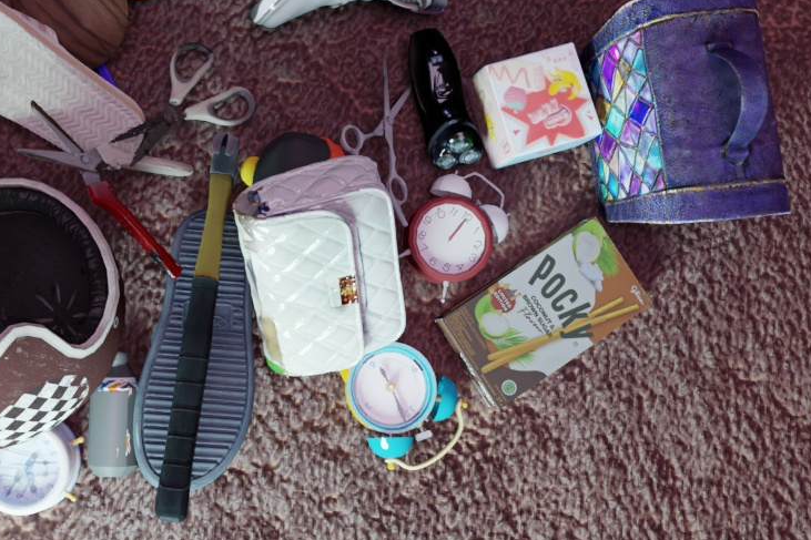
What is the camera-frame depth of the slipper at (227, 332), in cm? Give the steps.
Edge pixels: (229, 213), (204, 486)
True span across the line of sight ≈ 25.1 cm
Apparent span = √((229 − 204)² + (486 − 213)²) = 274 px
Focal length ≈ 1020 px
Depth = focal length × true span / apparent span = 1020 × 25.1 / 274 = 93.4 cm
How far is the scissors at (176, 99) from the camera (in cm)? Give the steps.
Edge pixels: (110, 144), (210, 49)
True span across the line of sight ≈ 12.9 cm
Apparent span = √((210 − 110)² + (144 − 49)²) = 138 px
Depth = focal length × true span / apparent span = 1020 × 12.9 / 138 = 95.3 cm
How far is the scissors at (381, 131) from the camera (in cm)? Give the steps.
Edge pixels: (383, 57), (406, 226)
True span across the line of sight ≈ 16.4 cm
Apparent span = √((406 − 383)² + (226 − 57)²) = 171 px
Depth = focal length × true span / apparent span = 1020 × 16.4 / 171 = 97.8 cm
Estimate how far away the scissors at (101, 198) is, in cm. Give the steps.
Edge pixels: (21, 149), (178, 277)
True span across the line of sight ≈ 18.1 cm
Apparent span = √((178 − 21)² + (277 − 149)²) = 203 px
Depth = focal length × true span / apparent span = 1020 × 18.1 / 203 = 90.9 cm
